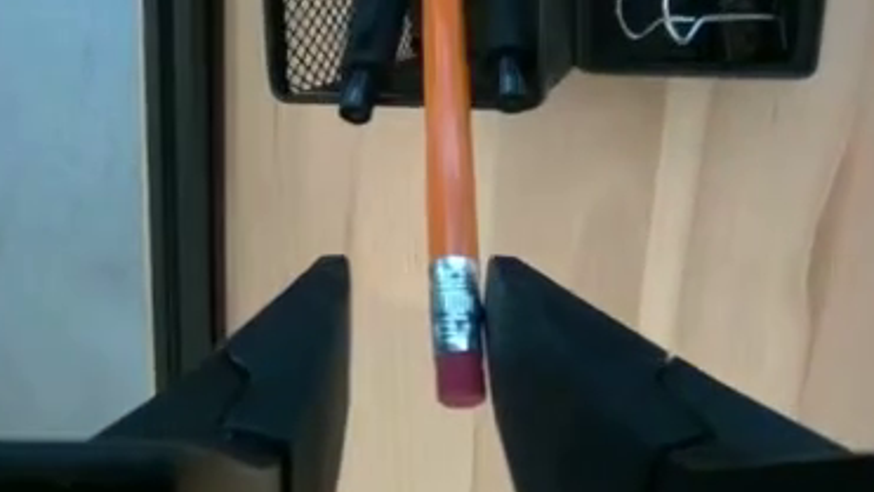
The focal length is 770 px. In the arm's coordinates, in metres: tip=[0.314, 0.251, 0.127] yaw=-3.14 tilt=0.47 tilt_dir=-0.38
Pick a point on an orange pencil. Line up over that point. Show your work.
Orange pencil: pixel (441, 8)
Going straight down, the gripper lands at: (426, 286)
Gap right in the picture ≈ -0.003 m
Gap up in the picture ≈ 0.040 m
Picture right, in the arm's axes = (cos(yaw), sin(yaw)) = (cos(-3.14), sin(-3.14)) = (-1.000, -0.002)
Picture up, in the arm's axes = (-sin(yaw), cos(yaw)) = (0.002, -1.000)
Move = gap right * picture right + gap up * picture up = -0.003 * (-1.000, -0.002) + 0.040 * (0.002, -1.000) = (0.003, -0.040) m
Target = tip + move = (0.314, 0.251) + (0.003, -0.040) = (0.317, 0.211) m
Length of the move = sqrt(0.003^2 + (-0.040)^2) = 0.040 m
Lined up to begin with (within 0.02 m)? 0.040 >= 0.02, so no
